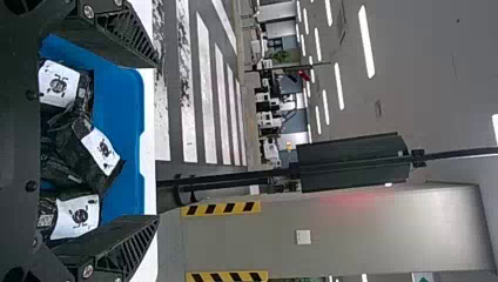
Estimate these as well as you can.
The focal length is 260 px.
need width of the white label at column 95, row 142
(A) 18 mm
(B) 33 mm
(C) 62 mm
B
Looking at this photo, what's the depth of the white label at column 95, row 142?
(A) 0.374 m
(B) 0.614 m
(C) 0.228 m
A
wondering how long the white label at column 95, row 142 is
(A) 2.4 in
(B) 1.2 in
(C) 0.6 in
A
